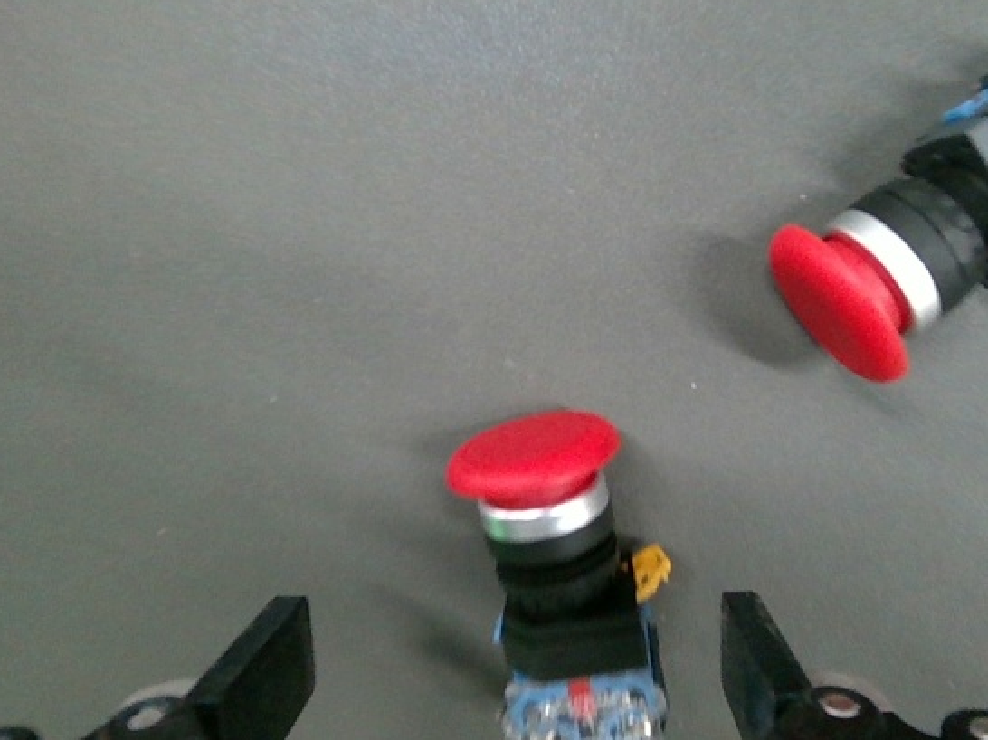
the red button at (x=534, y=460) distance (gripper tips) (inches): 1.9
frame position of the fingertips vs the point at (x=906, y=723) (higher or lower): higher
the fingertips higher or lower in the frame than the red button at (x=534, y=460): lower
